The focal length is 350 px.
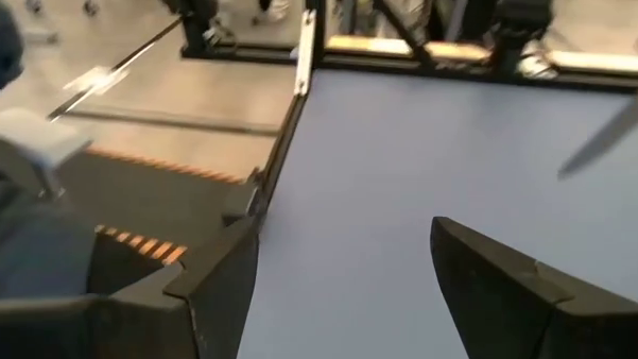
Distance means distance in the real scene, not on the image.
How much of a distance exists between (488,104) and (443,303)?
395 mm

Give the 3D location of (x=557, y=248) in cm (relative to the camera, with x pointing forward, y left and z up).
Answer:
(36.5, -25.2, -7.2)

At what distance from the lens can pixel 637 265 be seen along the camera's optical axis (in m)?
0.350

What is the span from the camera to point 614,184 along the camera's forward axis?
0.438m

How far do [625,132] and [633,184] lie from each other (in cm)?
13.0

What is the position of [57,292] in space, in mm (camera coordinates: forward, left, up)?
(322, 248, -107)

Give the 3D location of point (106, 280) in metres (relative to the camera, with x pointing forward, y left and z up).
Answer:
(0.335, 0.209, -0.100)

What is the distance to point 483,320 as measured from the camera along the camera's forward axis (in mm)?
80

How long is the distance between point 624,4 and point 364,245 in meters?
4.969

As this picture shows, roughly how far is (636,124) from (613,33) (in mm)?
3587

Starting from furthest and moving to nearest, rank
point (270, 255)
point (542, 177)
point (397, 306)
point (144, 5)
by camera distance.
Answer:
point (144, 5) > point (542, 177) > point (270, 255) > point (397, 306)

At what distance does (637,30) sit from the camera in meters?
3.139

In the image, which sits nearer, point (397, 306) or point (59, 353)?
point (59, 353)

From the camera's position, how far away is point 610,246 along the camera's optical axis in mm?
366

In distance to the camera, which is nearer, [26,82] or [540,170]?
[540,170]

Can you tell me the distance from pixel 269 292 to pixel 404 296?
0.419ft

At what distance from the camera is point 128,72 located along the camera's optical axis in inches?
101.60

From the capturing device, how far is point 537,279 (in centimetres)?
6.7

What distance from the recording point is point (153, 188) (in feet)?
1.484

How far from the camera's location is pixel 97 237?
1.240ft

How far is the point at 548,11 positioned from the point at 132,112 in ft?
6.816

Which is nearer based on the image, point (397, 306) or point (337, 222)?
point (397, 306)

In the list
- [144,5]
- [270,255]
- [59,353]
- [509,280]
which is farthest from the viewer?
[144,5]
